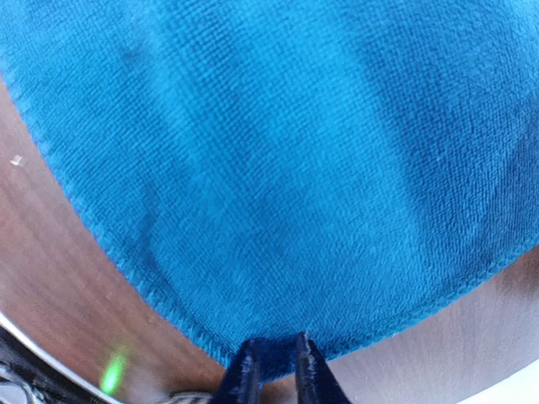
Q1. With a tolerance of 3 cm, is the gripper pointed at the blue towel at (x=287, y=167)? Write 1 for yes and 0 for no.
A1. 0

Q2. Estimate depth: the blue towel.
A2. Approx. 6.6 cm

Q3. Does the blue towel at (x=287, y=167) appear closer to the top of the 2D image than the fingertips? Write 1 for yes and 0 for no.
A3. 1

